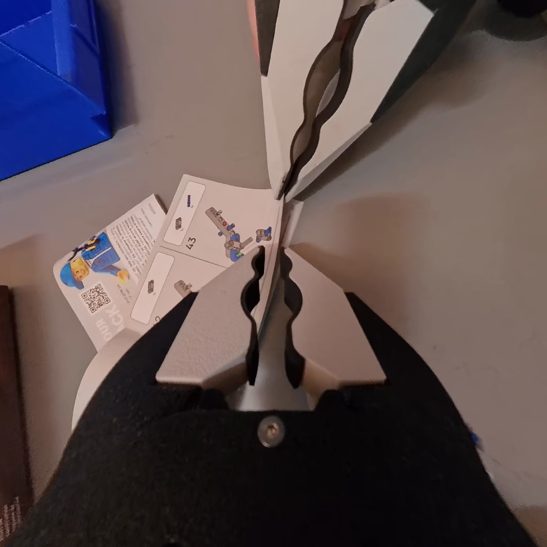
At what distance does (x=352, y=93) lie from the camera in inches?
4.33

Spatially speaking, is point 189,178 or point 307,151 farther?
point 189,178

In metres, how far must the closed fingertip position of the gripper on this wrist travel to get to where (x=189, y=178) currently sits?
0.11

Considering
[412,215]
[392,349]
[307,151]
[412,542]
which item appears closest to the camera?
[412,542]

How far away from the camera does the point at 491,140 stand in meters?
0.16

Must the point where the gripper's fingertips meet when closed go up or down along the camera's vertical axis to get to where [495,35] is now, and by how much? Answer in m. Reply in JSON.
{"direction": "up", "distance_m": 0.162}

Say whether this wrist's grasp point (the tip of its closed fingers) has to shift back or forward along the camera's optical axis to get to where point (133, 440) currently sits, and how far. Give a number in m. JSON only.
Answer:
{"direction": "back", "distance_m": 0.103}

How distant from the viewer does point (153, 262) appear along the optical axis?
0.600ft

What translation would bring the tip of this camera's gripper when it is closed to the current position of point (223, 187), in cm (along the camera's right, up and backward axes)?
(-4.1, 5.6, -3.5)

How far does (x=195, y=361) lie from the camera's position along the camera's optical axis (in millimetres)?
69

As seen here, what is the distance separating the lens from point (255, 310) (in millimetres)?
163

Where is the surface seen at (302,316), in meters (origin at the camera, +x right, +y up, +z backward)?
(0.011, -0.016, -0.085)

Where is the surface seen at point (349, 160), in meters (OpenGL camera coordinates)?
(0.058, 0.086, -0.175)

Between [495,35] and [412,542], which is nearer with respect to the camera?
[412,542]

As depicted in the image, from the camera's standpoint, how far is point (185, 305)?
0.294ft

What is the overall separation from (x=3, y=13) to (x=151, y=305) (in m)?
0.37

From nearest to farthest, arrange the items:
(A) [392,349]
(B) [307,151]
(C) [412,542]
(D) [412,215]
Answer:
1. (C) [412,542]
2. (A) [392,349]
3. (B) [307,151]
4. (D) [412,215]

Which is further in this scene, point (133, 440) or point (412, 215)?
point (412, 215)

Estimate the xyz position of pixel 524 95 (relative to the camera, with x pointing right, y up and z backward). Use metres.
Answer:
(0.176, 0.124, -0.161)

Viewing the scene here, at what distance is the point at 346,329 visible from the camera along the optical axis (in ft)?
0.26

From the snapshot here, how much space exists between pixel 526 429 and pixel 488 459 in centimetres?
2.8

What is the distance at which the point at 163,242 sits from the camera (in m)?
0.18

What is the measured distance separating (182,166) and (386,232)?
17.6 centimetres

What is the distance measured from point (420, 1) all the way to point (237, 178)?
0.14 m

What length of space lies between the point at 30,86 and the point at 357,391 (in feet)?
0.86

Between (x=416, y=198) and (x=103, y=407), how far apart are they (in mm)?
198

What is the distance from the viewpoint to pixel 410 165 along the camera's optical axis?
16.7 centimetres
